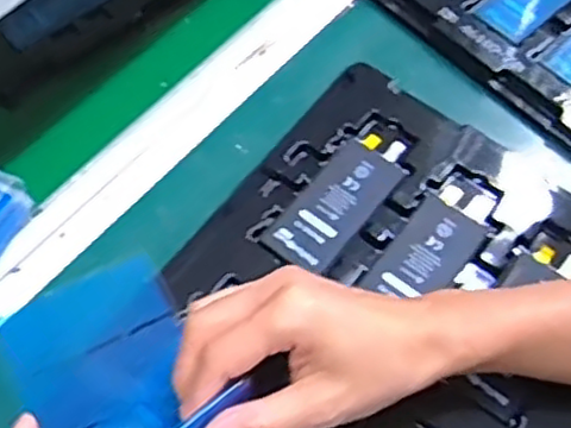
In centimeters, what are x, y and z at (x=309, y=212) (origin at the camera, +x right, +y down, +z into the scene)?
(1.4, -0.2, 48.7)

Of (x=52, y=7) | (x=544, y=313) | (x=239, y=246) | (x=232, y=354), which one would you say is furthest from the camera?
(x=52, y=7)

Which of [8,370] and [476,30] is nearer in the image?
[8,370]

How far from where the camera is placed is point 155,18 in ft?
1.988

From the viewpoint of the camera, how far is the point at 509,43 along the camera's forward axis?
1.952 ft

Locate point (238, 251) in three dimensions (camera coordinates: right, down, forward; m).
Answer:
(-0.028, 0.021, 0.469)

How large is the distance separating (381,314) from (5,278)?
256 millimetres

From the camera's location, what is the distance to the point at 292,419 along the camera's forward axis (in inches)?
13.95

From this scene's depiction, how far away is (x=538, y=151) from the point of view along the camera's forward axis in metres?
0.568

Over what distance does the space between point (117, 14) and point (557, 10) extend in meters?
0.338

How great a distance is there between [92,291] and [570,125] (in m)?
0.352

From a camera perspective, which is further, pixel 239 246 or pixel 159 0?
pixel 159 0

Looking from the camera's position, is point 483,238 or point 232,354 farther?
point 483,238

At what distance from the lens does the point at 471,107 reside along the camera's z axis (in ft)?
1.941

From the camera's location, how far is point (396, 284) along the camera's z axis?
0.470 m

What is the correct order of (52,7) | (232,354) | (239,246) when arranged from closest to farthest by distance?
(232,354) → (239,246) → (52,7)

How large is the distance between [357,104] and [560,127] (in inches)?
5.85

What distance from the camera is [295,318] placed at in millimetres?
355

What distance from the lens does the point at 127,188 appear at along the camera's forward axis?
1.735 ft

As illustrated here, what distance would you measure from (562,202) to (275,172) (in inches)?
7.07

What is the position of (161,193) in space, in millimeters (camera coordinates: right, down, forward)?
(-83, -14, 522)

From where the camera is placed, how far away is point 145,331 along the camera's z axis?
0.438 m

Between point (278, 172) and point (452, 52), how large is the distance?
184 millimetres
